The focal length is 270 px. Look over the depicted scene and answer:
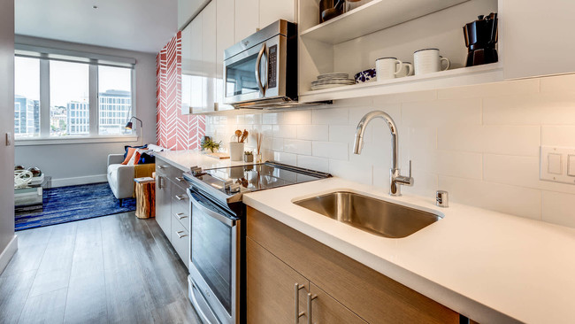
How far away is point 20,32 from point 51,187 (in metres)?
2.77

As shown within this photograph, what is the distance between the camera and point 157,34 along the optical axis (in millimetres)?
4707

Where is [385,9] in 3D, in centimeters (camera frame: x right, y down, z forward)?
(40, -63, 111)

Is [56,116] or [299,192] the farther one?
[56,116]

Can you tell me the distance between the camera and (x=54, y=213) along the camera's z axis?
11.8 ft

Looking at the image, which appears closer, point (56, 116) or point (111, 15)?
point (111, 15)

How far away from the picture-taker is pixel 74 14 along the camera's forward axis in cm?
390

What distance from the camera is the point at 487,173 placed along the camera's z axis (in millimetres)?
1014

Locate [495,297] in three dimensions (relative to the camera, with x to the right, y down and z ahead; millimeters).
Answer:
(382, 249, 490)

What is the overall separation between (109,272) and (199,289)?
104cm

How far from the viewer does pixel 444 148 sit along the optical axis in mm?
1128

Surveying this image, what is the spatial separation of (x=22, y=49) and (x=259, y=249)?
6.28 m

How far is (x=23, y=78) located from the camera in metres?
4.88

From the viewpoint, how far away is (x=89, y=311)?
173cm

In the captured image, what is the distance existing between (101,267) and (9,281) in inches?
22.7

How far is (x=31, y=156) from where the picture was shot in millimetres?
4977

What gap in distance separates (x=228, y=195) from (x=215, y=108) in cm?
134

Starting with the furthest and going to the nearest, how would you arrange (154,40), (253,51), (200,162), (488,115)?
(154,40), (200,162), (253,51), (488,115)

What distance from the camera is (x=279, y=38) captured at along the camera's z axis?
1.40 meters

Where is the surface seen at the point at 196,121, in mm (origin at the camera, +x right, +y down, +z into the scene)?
(-1344, -596, 3967)

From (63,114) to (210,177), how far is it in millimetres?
5504

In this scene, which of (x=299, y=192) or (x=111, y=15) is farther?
(x=111, y=15)

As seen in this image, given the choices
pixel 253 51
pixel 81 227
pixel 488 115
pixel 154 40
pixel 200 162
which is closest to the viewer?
pixel 488 115
